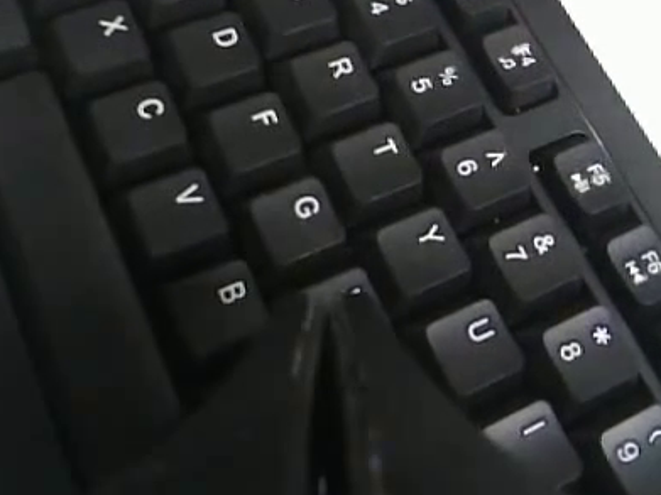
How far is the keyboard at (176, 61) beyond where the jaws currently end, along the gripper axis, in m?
0.055 m
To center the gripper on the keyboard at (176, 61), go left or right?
Left
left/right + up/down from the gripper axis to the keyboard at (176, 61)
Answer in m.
Left by 0.027 m; up by 0.037 m
